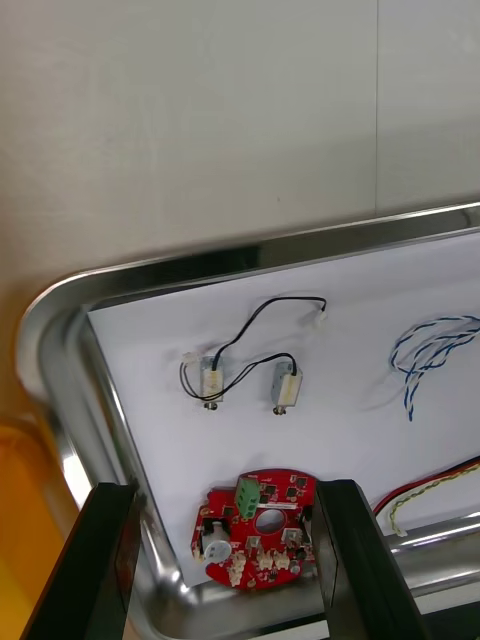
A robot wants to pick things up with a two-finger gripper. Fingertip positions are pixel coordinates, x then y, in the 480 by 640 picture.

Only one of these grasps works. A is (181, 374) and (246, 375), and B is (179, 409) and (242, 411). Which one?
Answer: A

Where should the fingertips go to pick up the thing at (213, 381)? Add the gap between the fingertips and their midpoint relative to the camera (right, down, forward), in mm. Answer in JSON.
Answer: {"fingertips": [[179, 380], [247, 376]], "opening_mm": 34, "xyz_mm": [-9, 34, 199]}

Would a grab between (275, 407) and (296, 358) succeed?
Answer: No

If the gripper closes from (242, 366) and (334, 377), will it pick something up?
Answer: Yes

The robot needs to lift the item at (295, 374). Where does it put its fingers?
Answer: [[254, 382], [314, 389]]

